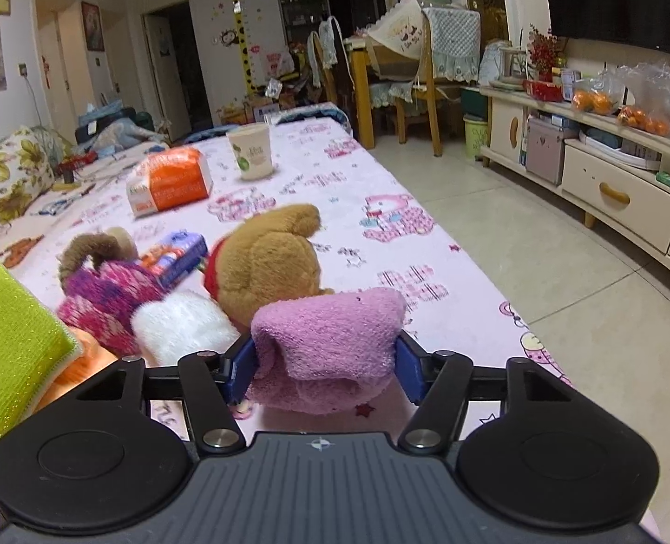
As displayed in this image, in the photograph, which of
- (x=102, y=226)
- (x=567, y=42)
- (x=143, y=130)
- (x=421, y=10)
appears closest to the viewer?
(x=102, y=226)

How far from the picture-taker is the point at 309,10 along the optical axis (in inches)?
126.06

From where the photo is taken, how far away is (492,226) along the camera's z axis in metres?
0.990

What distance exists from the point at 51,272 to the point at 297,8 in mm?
4206

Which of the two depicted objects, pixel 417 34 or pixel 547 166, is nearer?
pixel 547 166

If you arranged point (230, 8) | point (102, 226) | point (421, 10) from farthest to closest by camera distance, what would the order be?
point (230, 8) → point (421, 10) → point (102, 226)

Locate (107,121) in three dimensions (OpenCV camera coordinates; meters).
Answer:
(-1.156, -0.756, 1.359)

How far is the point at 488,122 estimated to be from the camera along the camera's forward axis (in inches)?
50.87

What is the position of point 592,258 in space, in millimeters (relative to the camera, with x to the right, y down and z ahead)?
(715, -27, 766)

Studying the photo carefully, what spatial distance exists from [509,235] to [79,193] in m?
1.381

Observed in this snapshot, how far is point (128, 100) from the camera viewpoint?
2.657 metres

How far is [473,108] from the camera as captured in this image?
54.65 inches

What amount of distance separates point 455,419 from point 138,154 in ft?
5.090

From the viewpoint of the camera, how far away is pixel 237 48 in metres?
2.933

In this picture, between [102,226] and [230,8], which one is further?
[230,8]

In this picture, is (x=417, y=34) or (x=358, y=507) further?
(x=417, y=34)

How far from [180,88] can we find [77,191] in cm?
328.2

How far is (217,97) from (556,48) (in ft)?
10.682

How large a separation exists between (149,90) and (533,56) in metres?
3.512

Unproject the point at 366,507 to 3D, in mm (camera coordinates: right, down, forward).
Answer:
(5, 35, 43)

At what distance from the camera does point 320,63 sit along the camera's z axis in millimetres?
1934

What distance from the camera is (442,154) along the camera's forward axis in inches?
63.85

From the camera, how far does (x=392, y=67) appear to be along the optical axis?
154.7 cm
